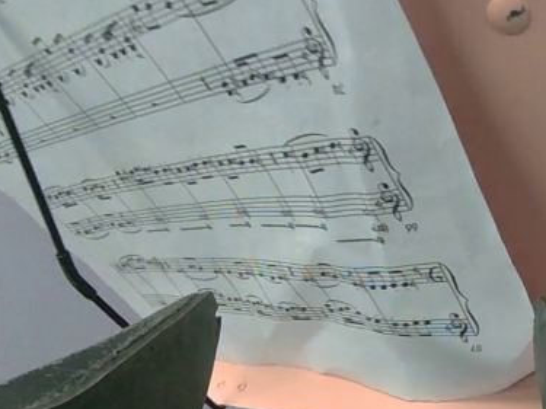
**Quick check: how far is the spot at (127, 171) from the spot at (434, 398) (cm)? Reply in plain English.**
As the crow flies, the spot at (127, 171) to the spot at (434, 398) is 12.7cm.

**Estimate the camera's range to the spot at (194, 118). Give it in cm. Reply in plain English.**
In camera coordinates, the spot at (194, 118) has a depth of 18.0cm.

**Find the depth of the spot at (93, 211). Give it in cm. Reply in plain English.**
The z-distance from the camera to the spot at (93, 211) is 25.7cm.

